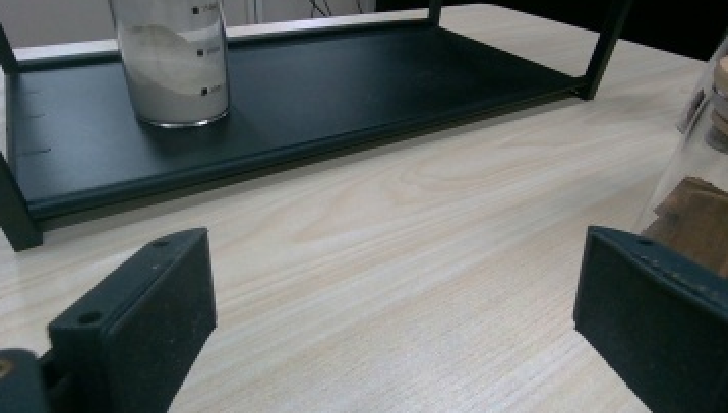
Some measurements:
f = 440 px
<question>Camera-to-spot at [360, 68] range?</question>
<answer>36.0 cm.</answer>
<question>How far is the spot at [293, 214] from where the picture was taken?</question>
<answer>21.1 cm.</answer>
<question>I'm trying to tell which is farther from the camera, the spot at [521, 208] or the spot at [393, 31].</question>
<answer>The spot at [393, 31].</answer>
